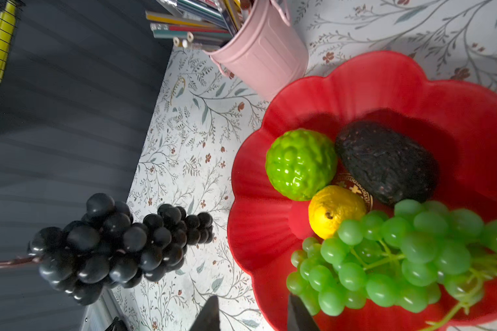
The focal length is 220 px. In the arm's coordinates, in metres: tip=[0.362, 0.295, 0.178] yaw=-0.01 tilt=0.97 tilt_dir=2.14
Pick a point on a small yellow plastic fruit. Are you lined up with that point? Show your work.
Small yellow plastic fruit: at (336, 205)
Spot straight below the gripper: (327, 285)
Offset right in the picture ≈ 0.008 m
Offset up in the picture ≈ 0.058 m
Picture right, in the arm's axes = (cos(yaw), sin(yaw)) = (cos(-0.01), sin(-0.01)) = (1.000, -0.010)
Picture up, in the arm's axes = (-sin(yaw), cos(yaw)) = (0.010, 1.000)
Move = offset right · picture right + offset up · picture up = 0.008 · (1.000, -0.010) + 0.058 · (0.010, 1.000) = (0.009, 0.058) m
New position = tip + move = (0.362, 0.295) + (0.009, 0.058) = (0.371, 0.353) m
Distance to move = √(0.009² + 0.058²) = 0.059 m
Lined up (within 0.02 m)? 0.059 ≥ 0.02, so no
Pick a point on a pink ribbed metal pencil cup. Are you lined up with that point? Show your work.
Pink ribbed metal pencil cup: at (264, 54)
Spot straight below the gripper: (327, 285)
Offset right in the picture ≈ -0.047 m
Offset up in the picture ≈ 0.228 m
Picture right, in the arm's axes = (cos(yaw), sin(yaw)) = (cos(-0.01), sin(-0.01)) = (1.000, -0.010)
Picture up, in the arm's axes = (-sin(yaw), cos(yaw)) = (0.010, 1.000)
Move = offset right · picture right + offset up · picture up = -0.047 · (1.000, -0.010) + 0.228 · (0.010, 1.000) = (-0.045, 0.228) m
New position = tip + move = (0.362, 0.295) + (-0.045, 0.228) = (0.317, 0.523) m
Distance to move = √((-0.045)² + 0.228²) = 0.232 m
Lined up (within 0.02 m)? 0.232 ≥ 0.02, so no
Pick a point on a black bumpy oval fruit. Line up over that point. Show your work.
Black bumpy oval fruit: at (393, 167)
Spot straight below the gripper: (327, 285)
Offset right in the picture ≈ 0.053 m
Offset up in the picture ≈ 0.081 m
Picture right, in the arm's axes = (cos(yaw), sin(yaw)) = (cos(-0.01), sin(-0.01)) = (1.000, -0.010)
Picture up, in the arm's axes = (-sin(yaw), cos(yaw)) = (0.010, 1.000)
Move = offset right · picture right + offset up · picture up = 0.053 · (1.000, -0.010) + 0.081 · (0.010, 1.000) = (0.054, 0.080) m
New position = tip + move = (0.362, 0.295) + (0.054, 0.080) = (0.416, 0.375) m
Distance to move = √(0.054² + 0.080²) = 0.097 m
Lined up before moving (within 0.02 m)? 0.097 ≥ 0.02, so no
